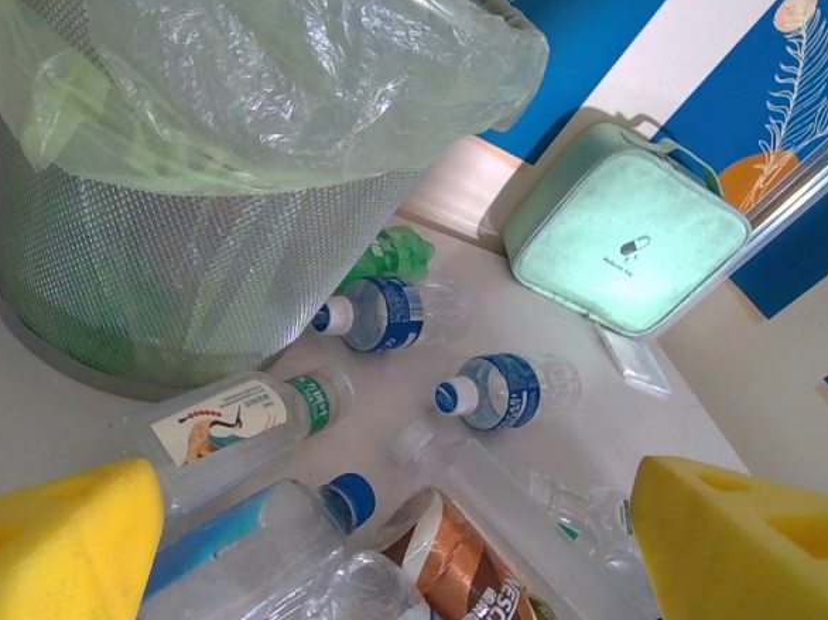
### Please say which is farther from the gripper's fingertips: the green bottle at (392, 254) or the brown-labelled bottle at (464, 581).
green bottle

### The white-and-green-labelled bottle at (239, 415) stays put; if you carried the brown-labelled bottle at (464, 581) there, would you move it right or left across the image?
left

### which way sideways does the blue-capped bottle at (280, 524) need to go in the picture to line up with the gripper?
right

